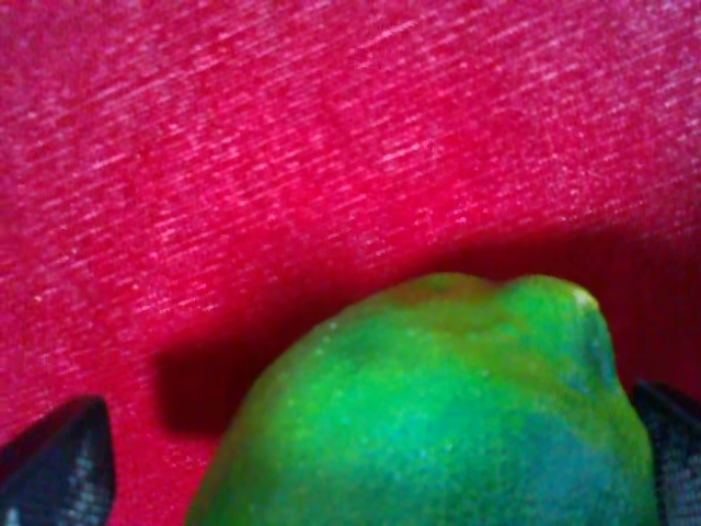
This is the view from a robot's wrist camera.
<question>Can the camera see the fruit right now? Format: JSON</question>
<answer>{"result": true}</answer>
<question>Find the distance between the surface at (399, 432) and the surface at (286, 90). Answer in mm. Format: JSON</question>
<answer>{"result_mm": 61}</answer>
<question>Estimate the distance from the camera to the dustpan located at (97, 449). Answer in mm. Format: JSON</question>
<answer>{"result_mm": null}</answer>
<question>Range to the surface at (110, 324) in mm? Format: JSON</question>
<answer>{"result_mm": 129}</answer>
